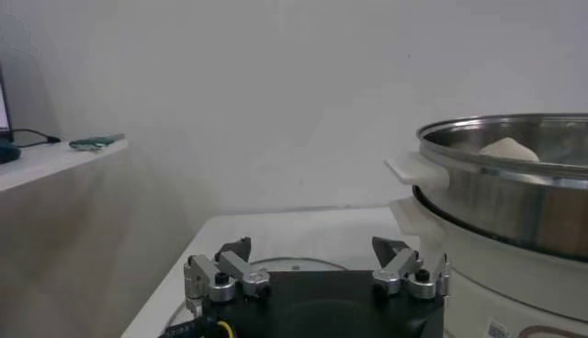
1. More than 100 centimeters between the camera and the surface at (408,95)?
no
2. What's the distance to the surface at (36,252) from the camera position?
77.5 centimeters
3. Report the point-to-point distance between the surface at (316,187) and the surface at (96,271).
62.3 centimeters
